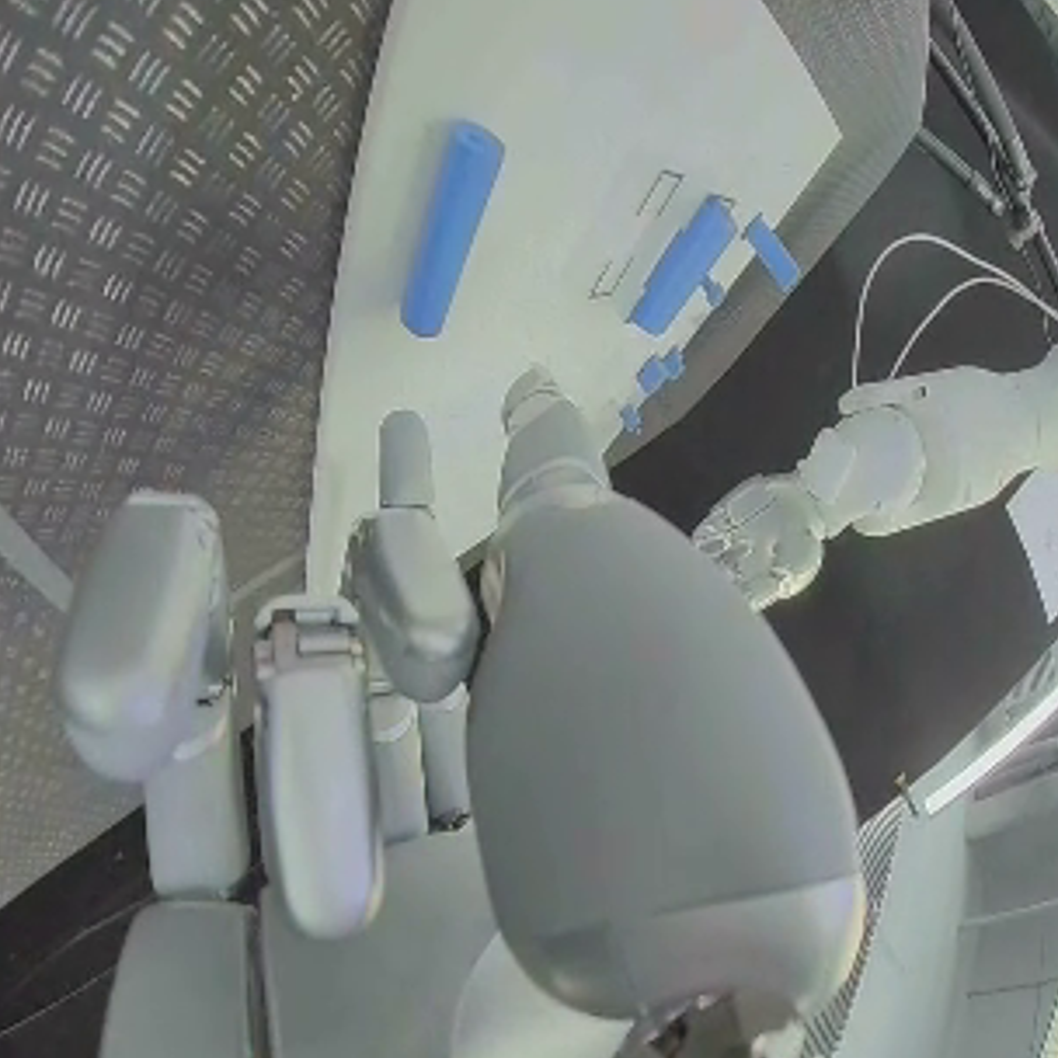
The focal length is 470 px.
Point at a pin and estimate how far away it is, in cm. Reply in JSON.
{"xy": [454, 227], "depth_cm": 11.2}
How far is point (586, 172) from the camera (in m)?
0.144
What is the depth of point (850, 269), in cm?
63.7
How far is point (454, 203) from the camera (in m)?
0.106
